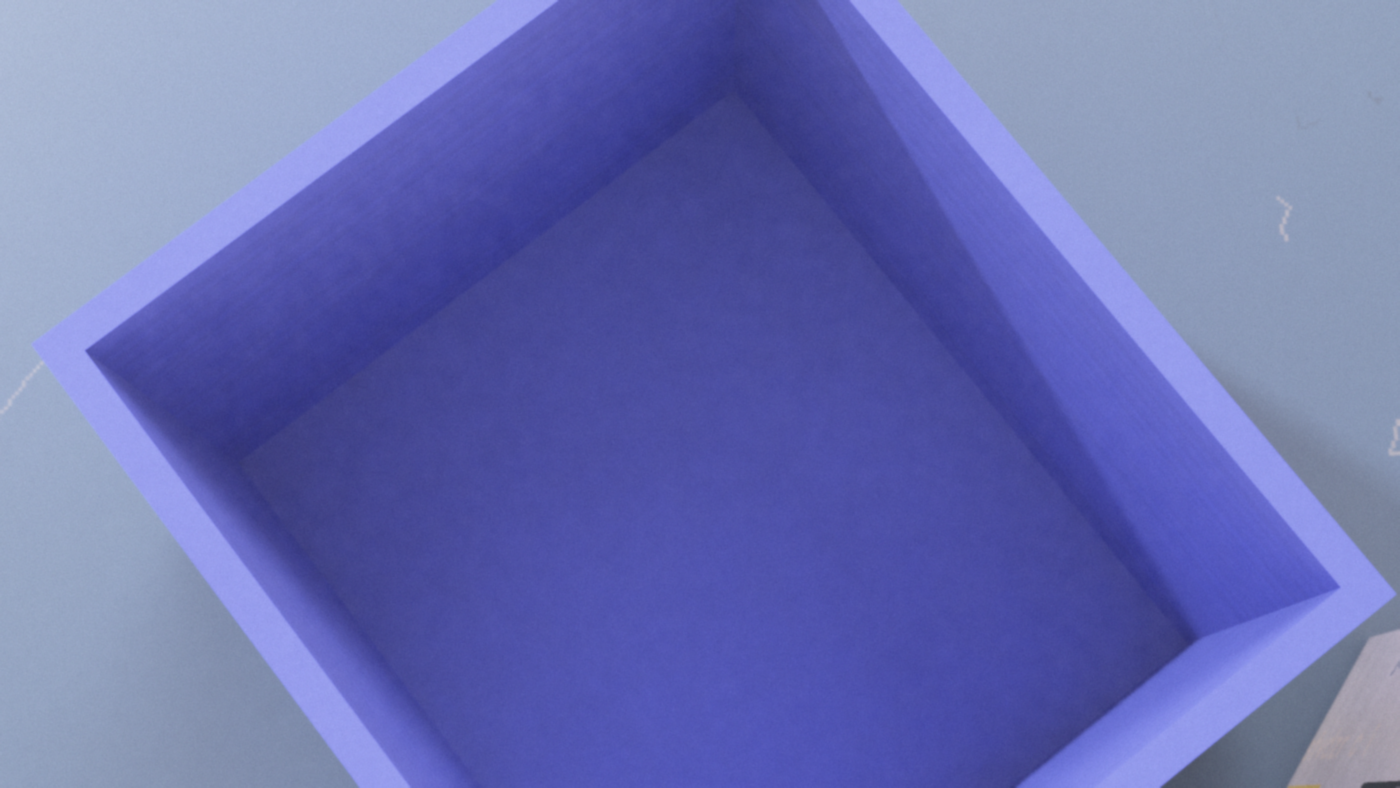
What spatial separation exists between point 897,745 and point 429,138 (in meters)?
0.114

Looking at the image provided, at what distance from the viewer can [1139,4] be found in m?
0.343

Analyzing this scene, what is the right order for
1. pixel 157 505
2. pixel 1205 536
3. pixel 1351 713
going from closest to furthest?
pixel 157 505, pixel 1205 536, pixel 1351 713

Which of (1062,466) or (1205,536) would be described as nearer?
(1205,536)

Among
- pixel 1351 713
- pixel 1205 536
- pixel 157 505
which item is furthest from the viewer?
pixel 1351 713

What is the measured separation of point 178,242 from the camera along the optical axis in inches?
9.88

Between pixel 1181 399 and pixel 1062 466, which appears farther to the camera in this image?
pixel 1062 466

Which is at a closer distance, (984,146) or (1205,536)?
(984,146)

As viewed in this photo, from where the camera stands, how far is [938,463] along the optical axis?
0.328 meters

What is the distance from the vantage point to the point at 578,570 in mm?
325

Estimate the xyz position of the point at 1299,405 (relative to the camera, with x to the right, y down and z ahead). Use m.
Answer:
(0.089, 0.002, 0.332)

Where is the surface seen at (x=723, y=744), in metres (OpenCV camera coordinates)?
(0.003, 0.050, 0.320)

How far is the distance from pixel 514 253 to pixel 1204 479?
4.60 inches

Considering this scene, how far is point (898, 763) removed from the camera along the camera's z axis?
320 mm

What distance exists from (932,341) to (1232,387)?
4.5 centimetres

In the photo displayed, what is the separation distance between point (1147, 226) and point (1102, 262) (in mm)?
91

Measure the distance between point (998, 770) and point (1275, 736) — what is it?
0.133 feet

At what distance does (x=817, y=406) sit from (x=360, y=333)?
0.067m

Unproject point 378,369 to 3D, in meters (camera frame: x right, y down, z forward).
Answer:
(-0.047, -0.004, 0.331)

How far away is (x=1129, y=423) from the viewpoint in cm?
27.2

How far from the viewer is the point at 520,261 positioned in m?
0.334

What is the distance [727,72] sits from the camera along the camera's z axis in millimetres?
328

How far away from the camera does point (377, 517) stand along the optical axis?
327mm
